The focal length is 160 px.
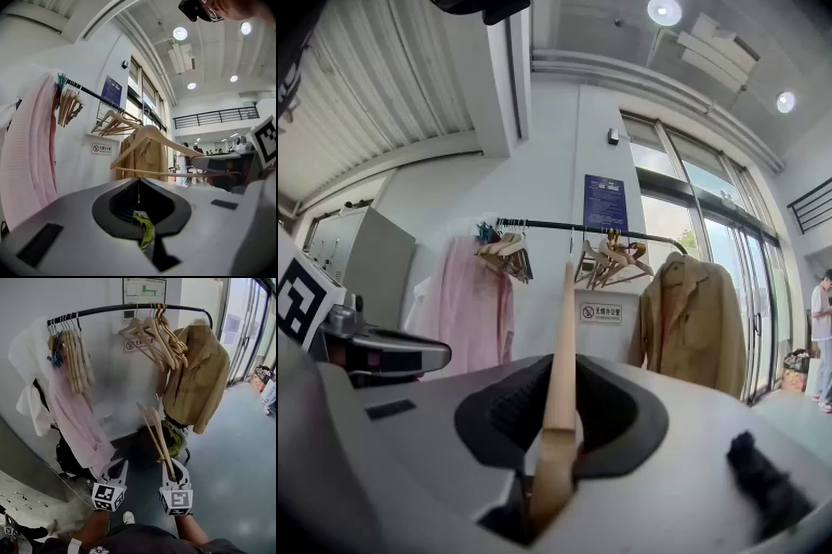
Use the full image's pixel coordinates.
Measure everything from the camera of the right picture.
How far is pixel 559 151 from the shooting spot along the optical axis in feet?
3.843

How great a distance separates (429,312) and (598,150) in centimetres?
160.2

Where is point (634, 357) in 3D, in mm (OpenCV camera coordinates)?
(402, 414, 732)

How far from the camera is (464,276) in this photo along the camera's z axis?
0.428 m

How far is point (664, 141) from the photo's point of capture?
6.298ft

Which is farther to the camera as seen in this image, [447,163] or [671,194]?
[671,194]

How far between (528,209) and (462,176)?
679 mm

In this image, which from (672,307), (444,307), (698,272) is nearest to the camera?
(444,307)

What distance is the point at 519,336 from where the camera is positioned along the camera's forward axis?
33.44 inches

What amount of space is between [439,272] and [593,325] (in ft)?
2.529

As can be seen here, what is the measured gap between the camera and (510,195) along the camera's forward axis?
1.052m

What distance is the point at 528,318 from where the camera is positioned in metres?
0.873

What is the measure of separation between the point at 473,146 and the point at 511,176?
0.536 m

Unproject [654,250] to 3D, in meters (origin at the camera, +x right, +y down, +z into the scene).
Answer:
(0.723, -0.192, 1.057)

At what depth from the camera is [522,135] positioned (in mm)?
1188

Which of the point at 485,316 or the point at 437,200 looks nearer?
the point at 485,316

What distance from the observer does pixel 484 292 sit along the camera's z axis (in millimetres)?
515
